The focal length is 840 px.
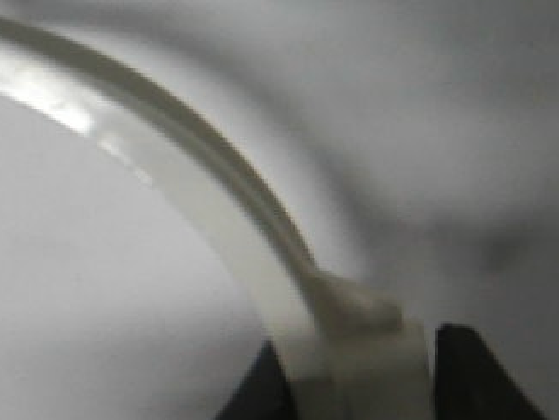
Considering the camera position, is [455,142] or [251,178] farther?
[455,142]

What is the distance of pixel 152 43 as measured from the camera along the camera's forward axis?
0.445 ft

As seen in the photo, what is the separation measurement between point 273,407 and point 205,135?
0.107ft

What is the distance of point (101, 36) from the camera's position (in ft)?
0.45

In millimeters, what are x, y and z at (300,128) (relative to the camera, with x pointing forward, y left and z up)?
(136, -3, 13)

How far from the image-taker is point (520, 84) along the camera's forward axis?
0.424 ft

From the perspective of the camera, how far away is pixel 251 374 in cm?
10.2

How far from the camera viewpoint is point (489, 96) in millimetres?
130

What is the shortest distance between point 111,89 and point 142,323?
0.190 ft

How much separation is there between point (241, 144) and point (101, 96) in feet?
0.14

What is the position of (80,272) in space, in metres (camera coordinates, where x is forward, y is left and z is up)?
(0.144, 0.033, -0.010)

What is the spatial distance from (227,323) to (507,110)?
0.06 meters

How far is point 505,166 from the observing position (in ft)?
0.43

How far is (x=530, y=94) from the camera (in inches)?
5.09

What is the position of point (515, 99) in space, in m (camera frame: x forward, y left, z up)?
(0.130, -0.037, 0.017)

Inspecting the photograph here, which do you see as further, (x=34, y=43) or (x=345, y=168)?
(x=345, y=168)

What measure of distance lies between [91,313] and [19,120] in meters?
0.03

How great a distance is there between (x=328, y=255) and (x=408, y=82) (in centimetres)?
3.1

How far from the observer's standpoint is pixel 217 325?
14.3cm

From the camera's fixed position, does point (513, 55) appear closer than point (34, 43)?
No

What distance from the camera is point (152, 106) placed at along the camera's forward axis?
9.8 cm
